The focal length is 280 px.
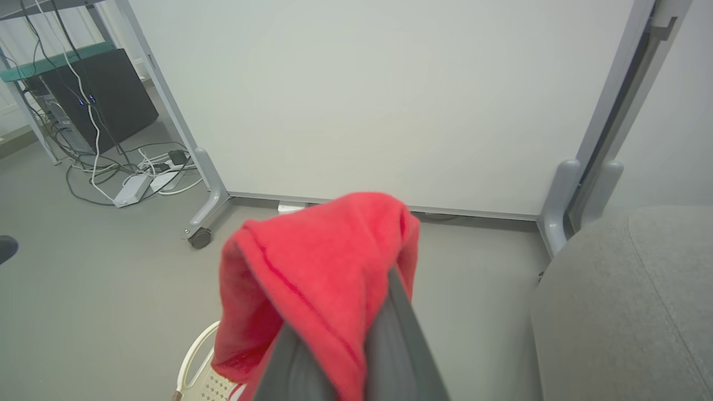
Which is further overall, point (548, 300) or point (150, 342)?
point (150, 342)

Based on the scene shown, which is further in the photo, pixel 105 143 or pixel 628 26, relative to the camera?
pixel 105 143

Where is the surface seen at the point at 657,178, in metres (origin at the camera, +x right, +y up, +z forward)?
(0.624, 0.041, 0.525)

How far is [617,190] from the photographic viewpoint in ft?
1.857

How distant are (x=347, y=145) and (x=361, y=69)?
18.2 centimetres

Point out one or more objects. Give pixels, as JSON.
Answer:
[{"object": "garment", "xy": [317, 261]}]

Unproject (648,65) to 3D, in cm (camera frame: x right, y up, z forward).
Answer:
(48.7, 22.0, 41.6)

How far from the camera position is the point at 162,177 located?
3.782 feet

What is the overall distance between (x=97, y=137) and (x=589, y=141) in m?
2.012

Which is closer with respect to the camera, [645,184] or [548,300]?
[548,300]

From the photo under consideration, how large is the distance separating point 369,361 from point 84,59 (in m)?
1.961

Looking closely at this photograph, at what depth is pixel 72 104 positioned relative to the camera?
1.207 m

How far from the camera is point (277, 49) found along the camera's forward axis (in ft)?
1.842

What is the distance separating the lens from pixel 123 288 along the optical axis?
0.731 m

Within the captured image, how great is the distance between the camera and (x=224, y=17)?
0.547m

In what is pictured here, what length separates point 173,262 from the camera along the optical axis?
78.4cm

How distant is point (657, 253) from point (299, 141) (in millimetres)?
657

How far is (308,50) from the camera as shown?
54.7 centimetres
